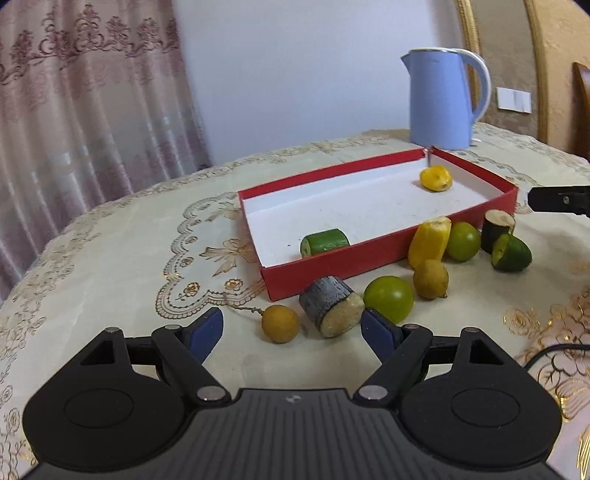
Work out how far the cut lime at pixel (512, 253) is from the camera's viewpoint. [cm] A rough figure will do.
18 centimetres

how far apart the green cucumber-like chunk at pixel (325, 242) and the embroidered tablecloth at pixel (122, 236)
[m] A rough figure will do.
0.36 metres

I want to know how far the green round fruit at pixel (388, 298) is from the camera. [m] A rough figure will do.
0.17 metres

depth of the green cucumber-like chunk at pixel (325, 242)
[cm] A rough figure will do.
22 centimetres

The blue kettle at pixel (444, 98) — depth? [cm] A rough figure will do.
46 centimetres

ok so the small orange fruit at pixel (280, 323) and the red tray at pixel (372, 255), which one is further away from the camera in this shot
the red tray

